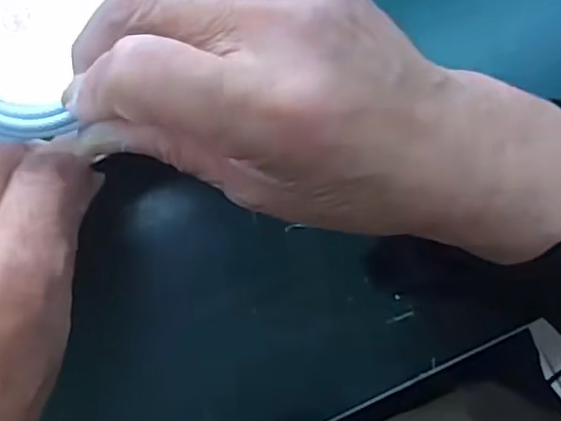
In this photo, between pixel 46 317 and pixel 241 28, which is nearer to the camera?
pixel 241 28

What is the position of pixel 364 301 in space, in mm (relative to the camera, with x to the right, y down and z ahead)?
(39, 43, 325)

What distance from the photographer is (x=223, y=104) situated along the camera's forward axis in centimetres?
15.1

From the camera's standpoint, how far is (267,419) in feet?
1.068

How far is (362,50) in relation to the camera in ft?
0.574

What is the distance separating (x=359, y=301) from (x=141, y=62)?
210mm

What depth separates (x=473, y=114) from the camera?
0.214 metres

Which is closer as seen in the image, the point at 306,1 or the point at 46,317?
the point at 306,1

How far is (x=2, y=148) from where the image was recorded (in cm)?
20.0

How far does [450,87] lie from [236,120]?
0.090m

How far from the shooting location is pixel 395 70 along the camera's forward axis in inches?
7.27

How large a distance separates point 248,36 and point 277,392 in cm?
21.5

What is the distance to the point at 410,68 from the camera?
0.191 m

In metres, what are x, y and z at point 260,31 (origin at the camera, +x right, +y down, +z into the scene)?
(-0.006, -0.048, 0.161)

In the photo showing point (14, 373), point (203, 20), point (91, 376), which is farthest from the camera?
point (91, 376)

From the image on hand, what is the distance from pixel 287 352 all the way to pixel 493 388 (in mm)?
111

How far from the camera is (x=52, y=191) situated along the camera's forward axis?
0.622 feet

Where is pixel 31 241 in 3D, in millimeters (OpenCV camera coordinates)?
(-77, 10, 180)

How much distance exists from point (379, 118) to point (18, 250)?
0.369ft

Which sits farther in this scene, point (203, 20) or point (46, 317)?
point (46, 317)

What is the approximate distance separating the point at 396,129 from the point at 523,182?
0.194 ft

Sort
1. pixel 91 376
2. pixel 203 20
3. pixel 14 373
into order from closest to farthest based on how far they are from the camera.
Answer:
pixel 203 20
pixel 14 373
pixel 91 376

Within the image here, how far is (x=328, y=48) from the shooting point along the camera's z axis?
16.2 centimetres
